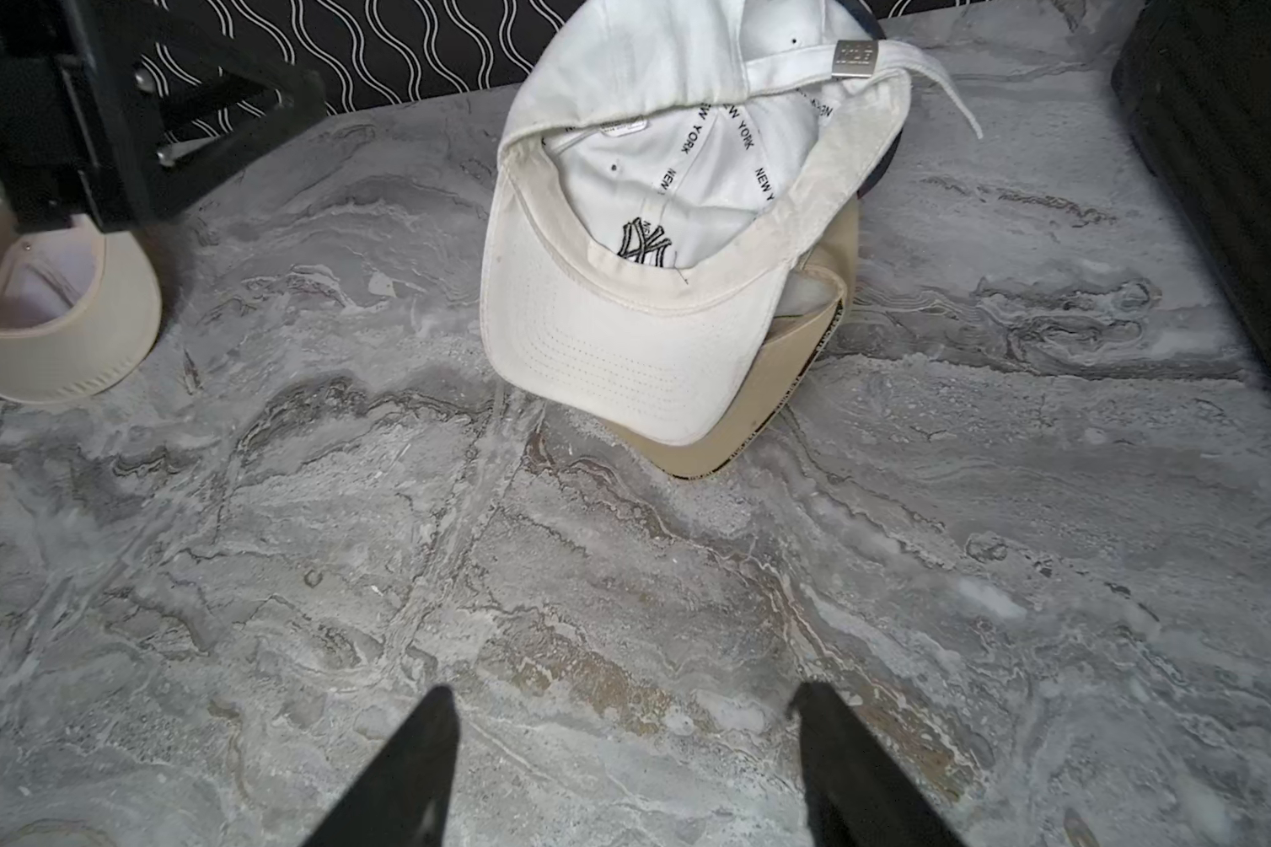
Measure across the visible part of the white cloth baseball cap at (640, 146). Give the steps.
Real span ≈ 19.1 cm
Edges: (542, 56), (809, 301)
Span in pixels = √((809 - 542)² + (301 - 56)²) = 362 px
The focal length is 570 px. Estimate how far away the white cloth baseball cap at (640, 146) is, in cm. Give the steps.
Distance = focal length · real span / span in pixels = 570 · 19.1 / 362 = 30.1 cm
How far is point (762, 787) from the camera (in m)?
0.301
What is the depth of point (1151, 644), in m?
0.293
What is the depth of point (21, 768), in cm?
38.7
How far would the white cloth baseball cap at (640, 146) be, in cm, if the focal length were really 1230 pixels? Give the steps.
Distance = focal length · real span / span in pixels = 1230 · 19.1 / 362 = 64.9 cm
